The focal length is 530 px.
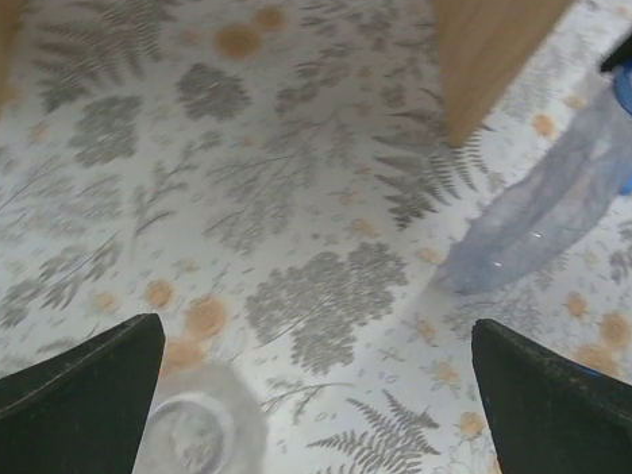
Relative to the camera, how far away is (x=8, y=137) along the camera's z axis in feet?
1.36

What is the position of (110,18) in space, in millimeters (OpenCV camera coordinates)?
(-179, -190, 470)

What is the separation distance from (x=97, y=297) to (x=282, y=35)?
282 millimetres

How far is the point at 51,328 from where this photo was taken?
0.37m

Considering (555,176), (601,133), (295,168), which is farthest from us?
(295,168)

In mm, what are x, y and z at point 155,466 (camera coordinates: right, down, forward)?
(-107, 153, 346)

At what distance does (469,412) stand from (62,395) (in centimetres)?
35.1

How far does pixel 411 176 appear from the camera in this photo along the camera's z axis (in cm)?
45.6

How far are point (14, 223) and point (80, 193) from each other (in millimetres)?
51

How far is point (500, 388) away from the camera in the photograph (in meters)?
0.12

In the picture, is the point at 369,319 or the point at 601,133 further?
the point at 369,319

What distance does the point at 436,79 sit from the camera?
1.634 feet

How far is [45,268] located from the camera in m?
0.38

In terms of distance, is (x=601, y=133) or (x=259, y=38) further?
(x=259, y=38)

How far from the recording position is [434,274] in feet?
1.40

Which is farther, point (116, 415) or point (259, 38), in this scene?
point (259, 38)

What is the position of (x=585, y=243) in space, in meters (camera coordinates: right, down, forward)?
(0.235, 0.006, 0.457)

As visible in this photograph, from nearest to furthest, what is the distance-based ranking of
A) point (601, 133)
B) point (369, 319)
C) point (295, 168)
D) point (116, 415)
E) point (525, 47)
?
point (116, 415) < point (601, 133) < point (525, 47) < point (369, 319) < point (295, 168)

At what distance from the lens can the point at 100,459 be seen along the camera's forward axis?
109mm

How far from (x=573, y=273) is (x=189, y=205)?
32.3 centimetres

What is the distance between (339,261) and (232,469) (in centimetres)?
17.1

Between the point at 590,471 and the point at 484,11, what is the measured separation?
0.40 m

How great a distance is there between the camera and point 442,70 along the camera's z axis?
493 millimetres
